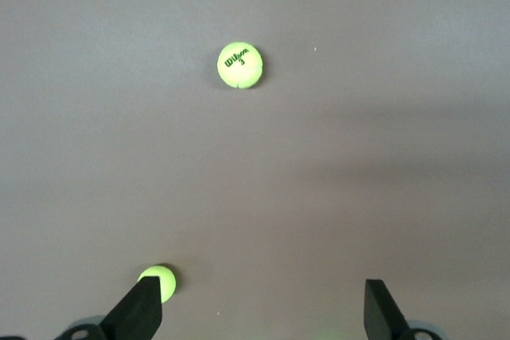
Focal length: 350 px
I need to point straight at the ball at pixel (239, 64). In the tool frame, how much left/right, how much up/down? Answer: The gripper should go 5.6 cm to the left and 18.1 cm up.
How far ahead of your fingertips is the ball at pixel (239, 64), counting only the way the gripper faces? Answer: 35.8 cm more.
